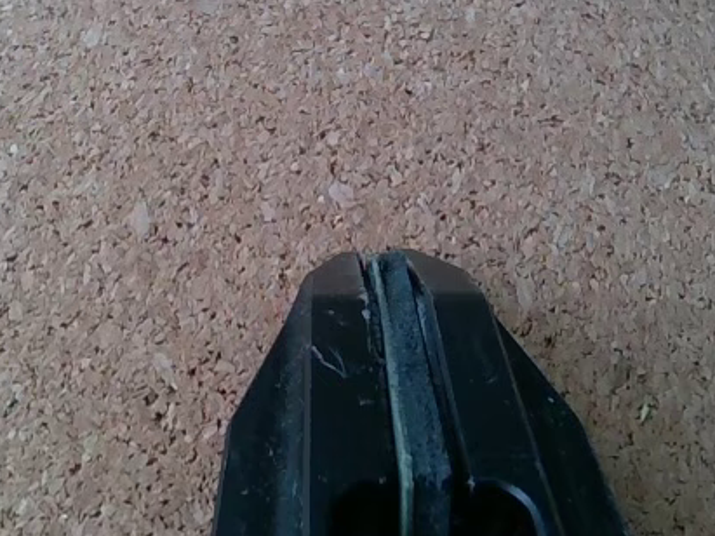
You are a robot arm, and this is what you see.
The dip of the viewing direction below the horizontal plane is 70 degrees.
